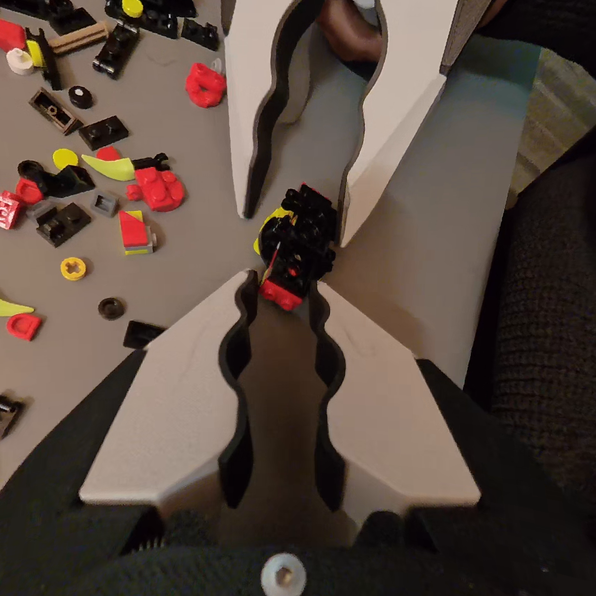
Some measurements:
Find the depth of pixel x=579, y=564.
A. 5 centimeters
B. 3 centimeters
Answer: A. 5 centimeters
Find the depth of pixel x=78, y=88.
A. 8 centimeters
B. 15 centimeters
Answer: B. 15 centimeters
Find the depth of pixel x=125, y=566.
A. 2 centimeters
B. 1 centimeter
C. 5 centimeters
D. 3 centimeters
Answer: C. 5 centimeters
